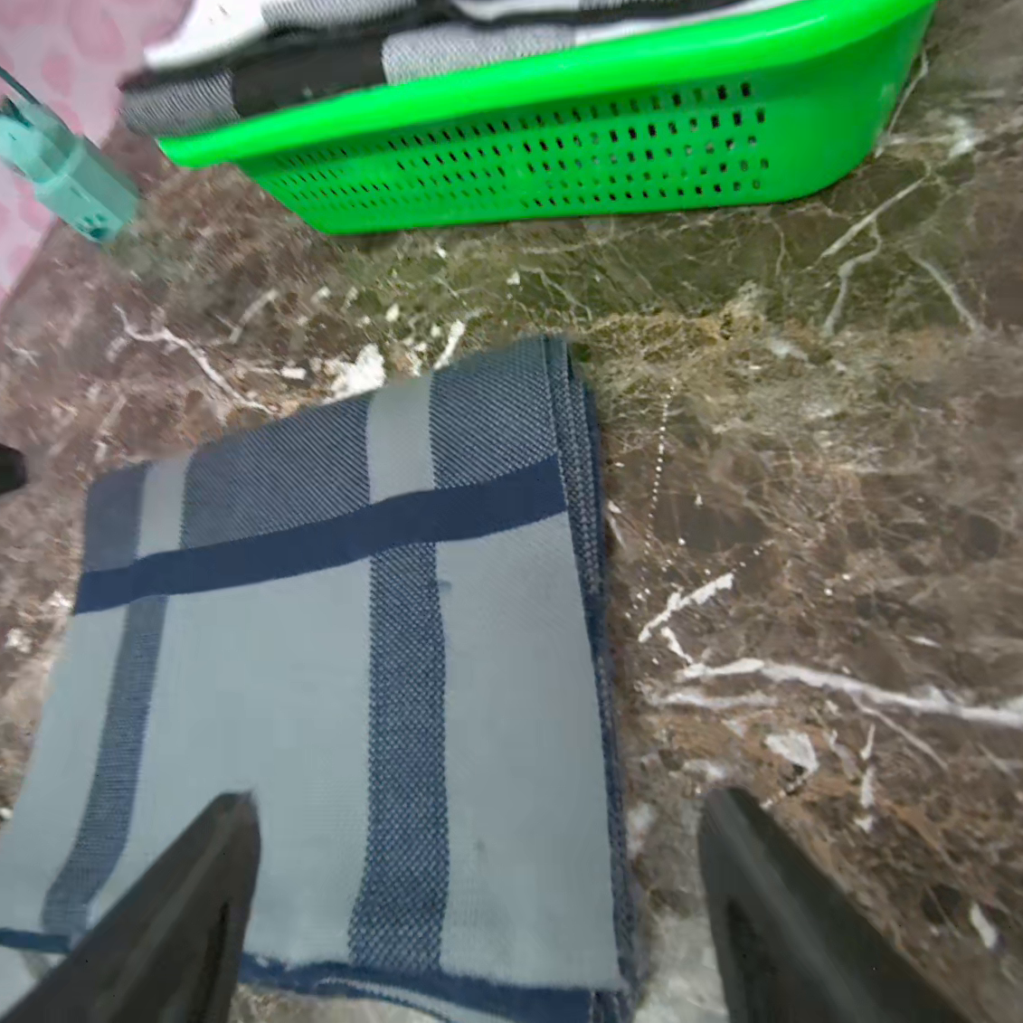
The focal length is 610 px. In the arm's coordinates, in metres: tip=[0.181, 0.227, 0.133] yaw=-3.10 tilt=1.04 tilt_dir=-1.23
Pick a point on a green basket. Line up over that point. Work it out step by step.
Green basket: at (570, 131)
Spot straight below the gripper: (647, 837)
Error right in the image ≈ 0.014 m (measured parallel to the ground, though from here the point appears left of the landing spot)
Error up in the image ≈ 0.224 m
Image right, in the arm's axes = (cos(yaw), sin(yaw)) = (cos(-3.10), sin(-3.10)) = (-0.999, -0.042)
Image up, in the arm's axes = (-sin(yaw), cos(yaw)) = (0.042, -0.999)
Move = error right · image right + error up · image up = 0.014 · (-0.999, -0.042) + 0.224 · (0.042, -0.999) = (-0.005, -0.224) m
Target = tip + move = (0.181, 0.227) + (-0.005, -0.224) = (0.176, 0.003) m
Distance to move = √((-0.005)² + (-0.224)²) = 0.224 m
Already lined up (within 0.02 m)? 0.224 ≥ 0.02, so no
